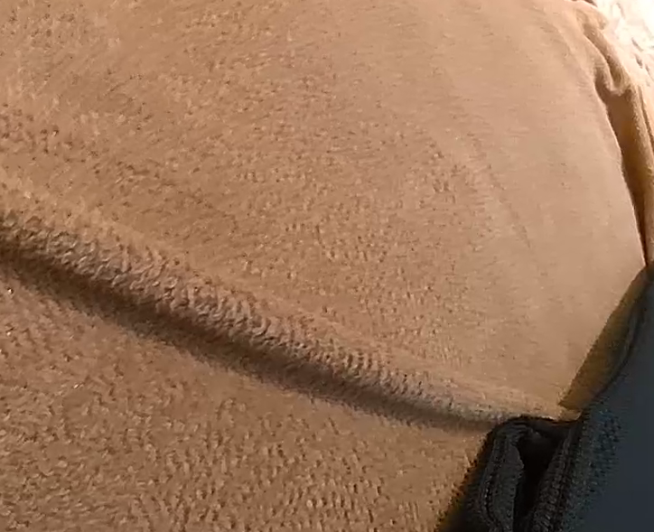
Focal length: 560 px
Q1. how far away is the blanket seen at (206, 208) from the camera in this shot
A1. 9 centimetres.

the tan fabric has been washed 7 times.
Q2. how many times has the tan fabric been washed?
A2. 7 times

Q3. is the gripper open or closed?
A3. can't tell, no gripper jaws are clearly visible

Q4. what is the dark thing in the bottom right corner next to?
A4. the tan fuzzy fabric

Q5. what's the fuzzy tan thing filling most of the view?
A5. it looks like a soft, fleecy piece of fabric, probably a blanket.

